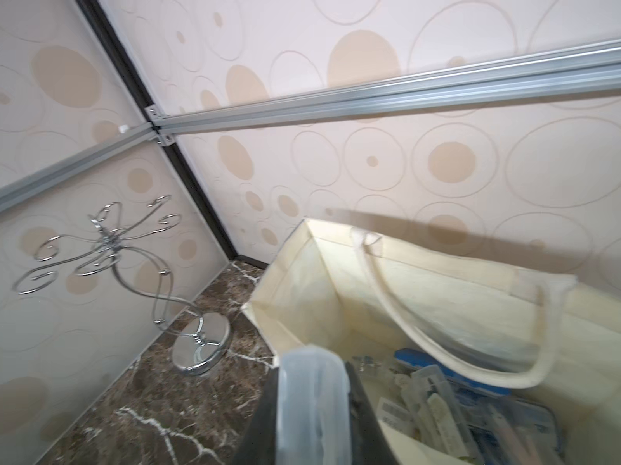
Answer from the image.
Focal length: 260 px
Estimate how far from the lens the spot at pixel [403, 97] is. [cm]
29.9 cm
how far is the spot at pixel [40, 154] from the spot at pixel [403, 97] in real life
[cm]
66.3 cm
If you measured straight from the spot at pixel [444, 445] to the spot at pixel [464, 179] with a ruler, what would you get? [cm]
31.2 cm
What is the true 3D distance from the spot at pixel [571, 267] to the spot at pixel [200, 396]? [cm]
66.6 cm
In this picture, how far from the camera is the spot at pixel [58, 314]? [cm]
56.8 cm
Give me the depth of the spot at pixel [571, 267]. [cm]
34.3 cm
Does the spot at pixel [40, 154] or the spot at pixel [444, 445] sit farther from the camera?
the spot at pixel [40, 154]
